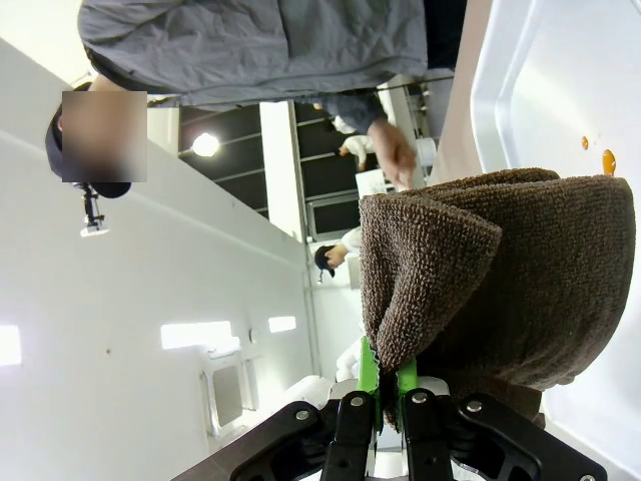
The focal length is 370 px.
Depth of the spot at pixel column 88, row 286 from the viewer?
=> 5.8ft
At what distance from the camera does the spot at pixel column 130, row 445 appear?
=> 5.7ft
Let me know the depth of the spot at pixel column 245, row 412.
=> 10.4ft
